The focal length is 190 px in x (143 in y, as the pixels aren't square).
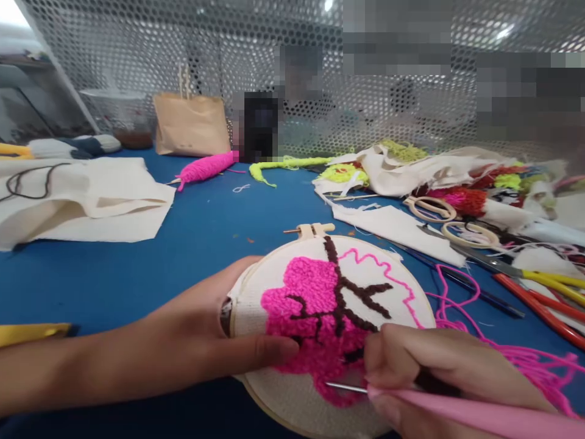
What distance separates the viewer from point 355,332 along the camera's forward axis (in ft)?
0.452

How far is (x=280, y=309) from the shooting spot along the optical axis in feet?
0.414

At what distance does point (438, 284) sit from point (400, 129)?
9.858 feet

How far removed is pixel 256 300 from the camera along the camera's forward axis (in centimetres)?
12.4

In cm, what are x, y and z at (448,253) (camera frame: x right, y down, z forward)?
(20.8, 6.1, 27.7)

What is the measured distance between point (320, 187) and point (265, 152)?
0.542 feet

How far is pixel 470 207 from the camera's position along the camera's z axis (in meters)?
0.343

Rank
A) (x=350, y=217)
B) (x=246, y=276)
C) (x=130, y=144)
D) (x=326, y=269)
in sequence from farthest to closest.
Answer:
(x=130, y=144)
(x=350, y=217)
(x=326, y=269)
(x=246, y=276)

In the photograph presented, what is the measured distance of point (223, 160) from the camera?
359 mm

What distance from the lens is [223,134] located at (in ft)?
1.296

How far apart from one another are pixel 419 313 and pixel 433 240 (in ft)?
0.577

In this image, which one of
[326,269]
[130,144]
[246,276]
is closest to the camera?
[246,276]

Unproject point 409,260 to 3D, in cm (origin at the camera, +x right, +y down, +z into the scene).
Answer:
(14.8, 7.0, 26.0)

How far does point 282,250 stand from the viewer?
147mm

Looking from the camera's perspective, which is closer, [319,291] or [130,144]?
[319,291]

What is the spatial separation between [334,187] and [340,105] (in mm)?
2190

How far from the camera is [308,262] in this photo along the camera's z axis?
0.482 ft

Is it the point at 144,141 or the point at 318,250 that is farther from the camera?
the point at 144,141

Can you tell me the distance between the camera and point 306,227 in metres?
0.166

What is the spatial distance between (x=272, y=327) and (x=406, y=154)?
1.620ft

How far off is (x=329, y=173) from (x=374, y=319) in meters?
0.329

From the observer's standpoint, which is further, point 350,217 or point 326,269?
point 350,217

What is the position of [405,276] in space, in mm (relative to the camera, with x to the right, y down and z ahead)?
(96, 66, 174)
